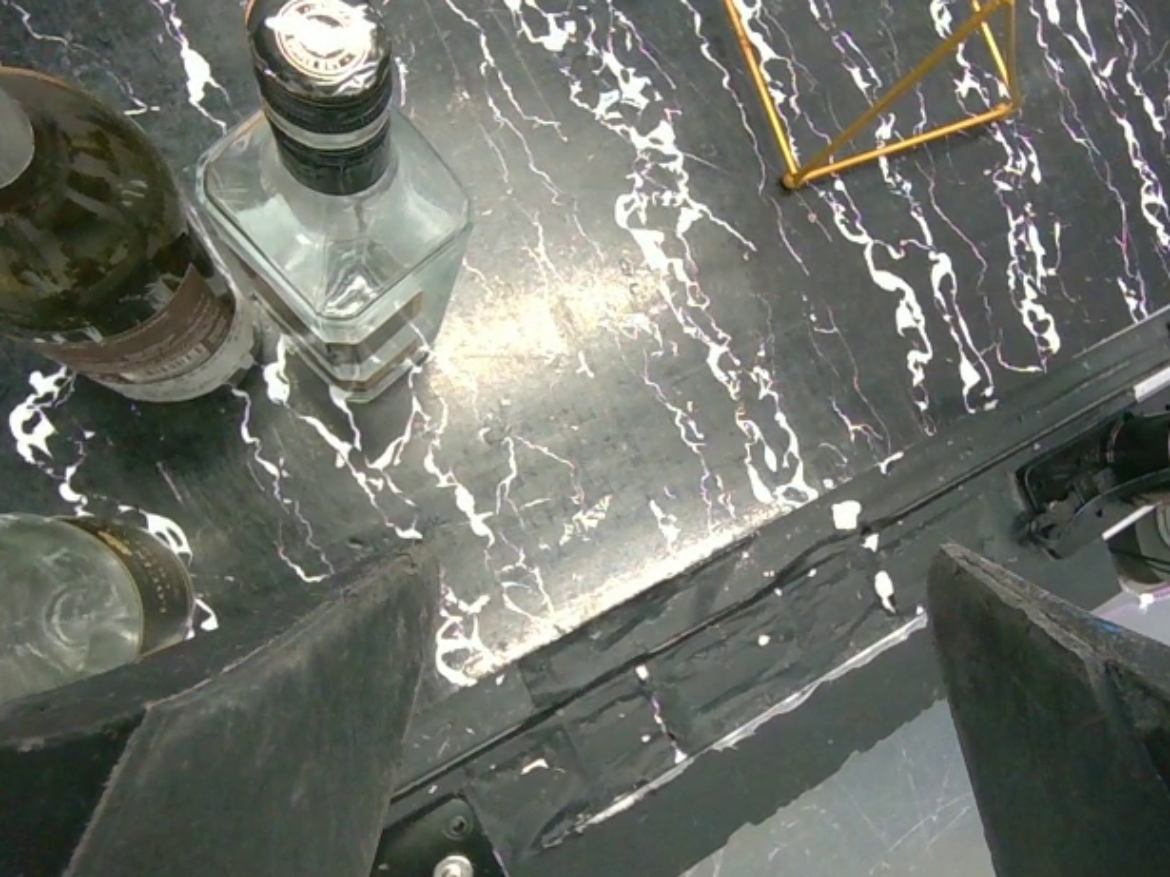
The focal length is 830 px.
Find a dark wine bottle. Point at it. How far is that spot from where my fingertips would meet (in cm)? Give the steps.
Where the fingertips would meet: pixel (679, 561), depth ≈ 14.9 cm
Dark wine bottle: pixel (50, 244), depth ≈ 21.8 cm
Ahead = object depth − fingertip depth = 21.8 − 14.9 = 6.9 cm
Right of the fingertips ≈ -17.0 cm
Down from the fingertips ≈ -7.6 cm
Total distance = √(ahead² + right² + down²) = √(6.9² + (-17.0)² + (-7.6)²) = 19.9 cm
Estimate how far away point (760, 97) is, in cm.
52.5
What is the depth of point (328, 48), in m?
0.172
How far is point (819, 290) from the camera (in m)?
0.529
